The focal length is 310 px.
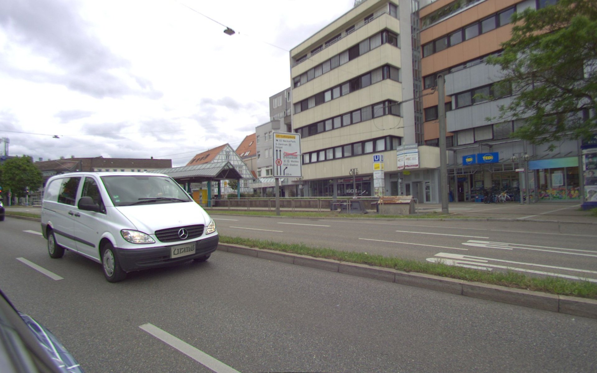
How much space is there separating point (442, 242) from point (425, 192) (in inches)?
996

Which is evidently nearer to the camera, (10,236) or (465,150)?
(10,236)

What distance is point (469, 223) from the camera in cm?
1453

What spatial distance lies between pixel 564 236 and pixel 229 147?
58328 millimetres

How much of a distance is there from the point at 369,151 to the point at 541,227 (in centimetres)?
2420

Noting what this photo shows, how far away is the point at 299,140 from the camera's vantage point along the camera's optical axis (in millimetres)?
21239

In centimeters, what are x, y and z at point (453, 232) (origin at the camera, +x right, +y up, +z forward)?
(609, -173, 1185)

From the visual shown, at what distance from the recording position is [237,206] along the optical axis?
3337cm

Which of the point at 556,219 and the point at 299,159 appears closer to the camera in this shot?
the point at 556,219

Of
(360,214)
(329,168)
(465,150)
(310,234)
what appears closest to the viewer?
(310,234)

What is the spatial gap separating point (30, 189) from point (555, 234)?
301 ft

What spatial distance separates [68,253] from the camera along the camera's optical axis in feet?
25.1

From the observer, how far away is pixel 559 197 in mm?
25354

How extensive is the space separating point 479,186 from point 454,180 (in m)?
2.51

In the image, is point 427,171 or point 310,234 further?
point 427,171

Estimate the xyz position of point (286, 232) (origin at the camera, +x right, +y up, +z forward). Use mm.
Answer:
(-270, -1675, 11326)

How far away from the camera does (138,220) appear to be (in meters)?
5.41

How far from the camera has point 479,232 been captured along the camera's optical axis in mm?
11657

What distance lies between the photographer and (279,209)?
30071 millimetres

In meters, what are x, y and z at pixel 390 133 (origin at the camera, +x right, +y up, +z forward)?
(10.34, 5.45, 33.18)

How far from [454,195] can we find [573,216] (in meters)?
19.7

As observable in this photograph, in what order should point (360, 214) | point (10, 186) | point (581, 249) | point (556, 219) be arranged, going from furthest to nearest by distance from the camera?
point (10, 186) → point (360, 214) → point (556, 219) → point (581, 249)

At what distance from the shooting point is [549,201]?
2590cm
